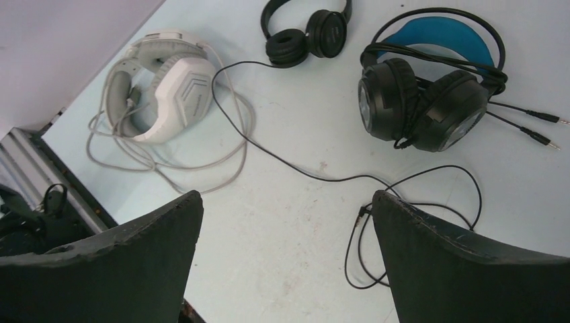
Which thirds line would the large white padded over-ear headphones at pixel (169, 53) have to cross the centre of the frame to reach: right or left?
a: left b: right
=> b
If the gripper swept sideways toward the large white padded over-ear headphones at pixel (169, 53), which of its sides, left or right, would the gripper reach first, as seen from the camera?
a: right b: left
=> a
